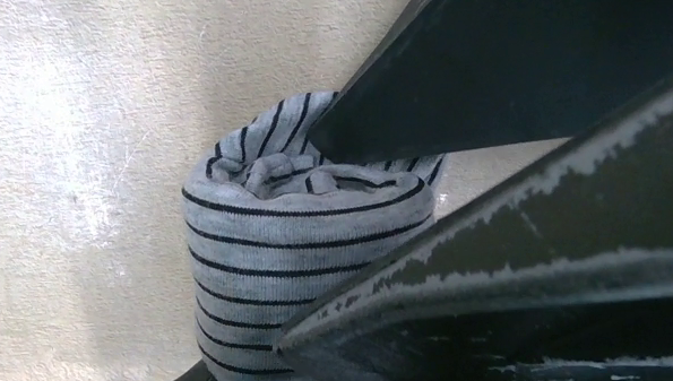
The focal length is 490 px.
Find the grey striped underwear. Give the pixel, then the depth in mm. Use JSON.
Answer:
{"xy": [307, 276], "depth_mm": 87}

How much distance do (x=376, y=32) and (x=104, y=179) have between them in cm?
7.7

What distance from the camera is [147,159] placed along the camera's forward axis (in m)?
0.123

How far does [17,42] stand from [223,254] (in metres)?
0.072

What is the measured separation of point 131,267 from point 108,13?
0.065 meters

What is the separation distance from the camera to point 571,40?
0.337 feet

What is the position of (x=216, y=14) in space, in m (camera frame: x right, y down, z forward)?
(-0.028, -0.041, 0.115)

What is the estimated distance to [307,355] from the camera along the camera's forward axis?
80 millimetres

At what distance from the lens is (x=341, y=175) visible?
0.106m

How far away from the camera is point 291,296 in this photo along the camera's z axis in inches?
3.44

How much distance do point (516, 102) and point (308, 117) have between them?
49 mm

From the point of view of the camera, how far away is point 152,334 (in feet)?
0.456

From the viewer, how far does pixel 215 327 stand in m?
0.093

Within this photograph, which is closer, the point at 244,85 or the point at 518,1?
the point at 518,1

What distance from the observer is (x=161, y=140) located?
0.399ft

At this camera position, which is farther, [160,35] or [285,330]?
[160,35]

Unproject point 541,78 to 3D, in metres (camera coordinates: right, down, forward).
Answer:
(0.043, -0.023, 0.108)
